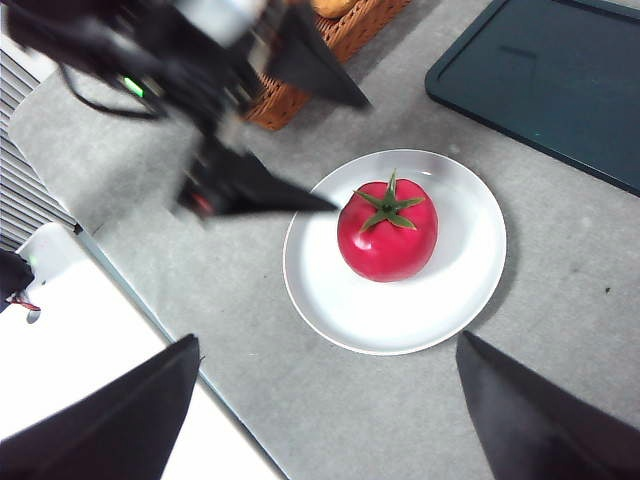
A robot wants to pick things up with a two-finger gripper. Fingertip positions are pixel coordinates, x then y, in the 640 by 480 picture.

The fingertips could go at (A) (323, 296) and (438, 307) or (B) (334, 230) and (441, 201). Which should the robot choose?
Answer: B

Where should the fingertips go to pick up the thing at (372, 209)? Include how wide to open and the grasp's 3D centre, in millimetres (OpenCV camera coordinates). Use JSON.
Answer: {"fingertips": [[336, 257], [441, 207]], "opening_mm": 90, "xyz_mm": [47, -5, 352]}

